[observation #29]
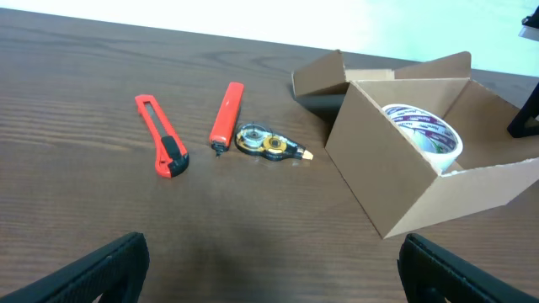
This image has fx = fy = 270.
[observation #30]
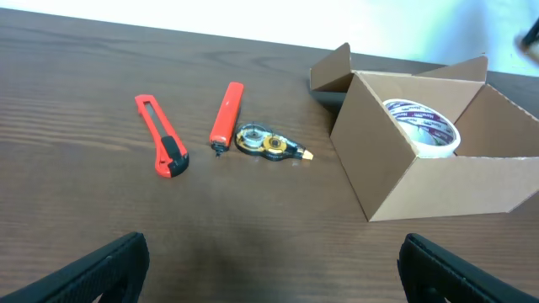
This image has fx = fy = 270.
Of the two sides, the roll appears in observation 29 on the right.
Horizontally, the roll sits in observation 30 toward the right.
